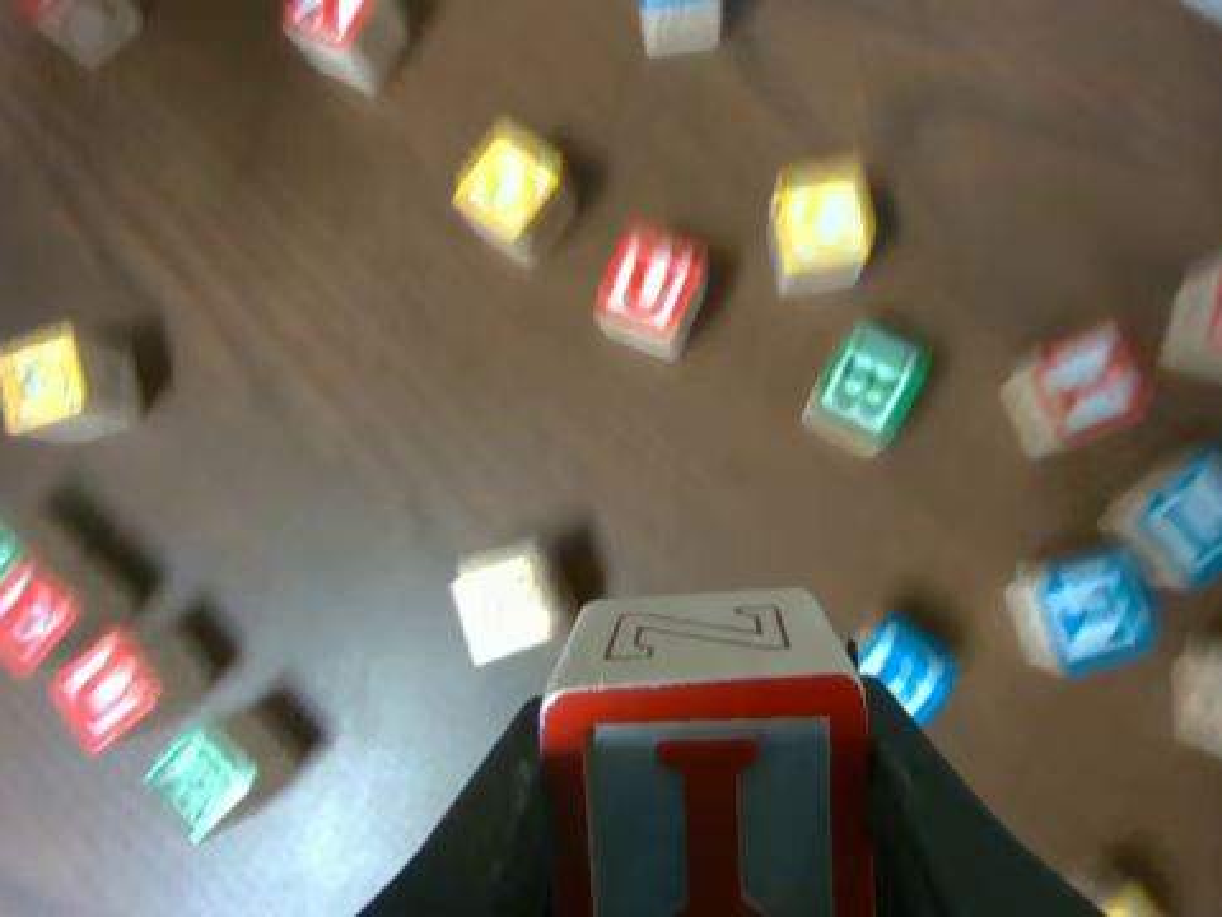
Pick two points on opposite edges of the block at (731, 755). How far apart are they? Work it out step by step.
Physical size: about 3.0 cm
Edges: (543, 761), (867, 751)
Size in pixels = sqrt((867 - 543)^2 + (761 - 751)^2) = 324 px
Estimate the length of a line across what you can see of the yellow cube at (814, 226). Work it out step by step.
Physical size: about 3.7 cm
Edges: (768, 231), (875, 221)
Size in pixels = sqrt((875 - 768)^2 + (231 - 221)^2) = 107 px
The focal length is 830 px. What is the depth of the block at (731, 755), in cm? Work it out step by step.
Depth = focal length * physical size / size in pixels = 830 * 3.0 / 324 = 7.7 cm
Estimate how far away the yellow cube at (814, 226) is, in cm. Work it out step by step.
Depth = focal length * physical size / size in pixels = 830 * 3.7 / 107 = 28.7 cm
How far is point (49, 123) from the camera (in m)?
0.345
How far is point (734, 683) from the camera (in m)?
0.077
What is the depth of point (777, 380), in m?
0.311
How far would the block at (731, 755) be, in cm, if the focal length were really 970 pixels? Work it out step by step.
Depth = focal length * physical size / size in pixels = 970 * 3.0 / 324 = 9.0 cm
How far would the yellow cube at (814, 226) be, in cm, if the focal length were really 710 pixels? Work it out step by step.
Depth = focal length * physical size / size in pixels = 710 * 3.7 / 107 = 24.6 cm
